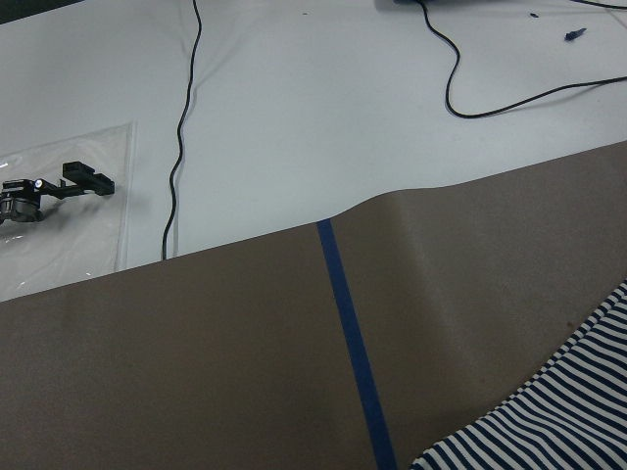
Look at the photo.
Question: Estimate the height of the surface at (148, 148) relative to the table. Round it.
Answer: 0 cm

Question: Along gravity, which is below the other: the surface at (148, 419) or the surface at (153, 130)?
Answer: the surface at (153, 130)

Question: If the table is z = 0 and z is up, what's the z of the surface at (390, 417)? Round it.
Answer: 10 cm

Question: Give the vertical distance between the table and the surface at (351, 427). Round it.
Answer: 10 cm

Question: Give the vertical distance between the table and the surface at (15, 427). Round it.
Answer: 10 cm

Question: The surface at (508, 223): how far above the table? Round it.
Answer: 11 cm

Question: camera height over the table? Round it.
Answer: 37 cm

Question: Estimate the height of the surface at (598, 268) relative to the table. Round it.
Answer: 11 cm

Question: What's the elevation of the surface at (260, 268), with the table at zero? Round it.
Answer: 10 cm

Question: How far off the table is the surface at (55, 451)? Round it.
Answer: 10 cm

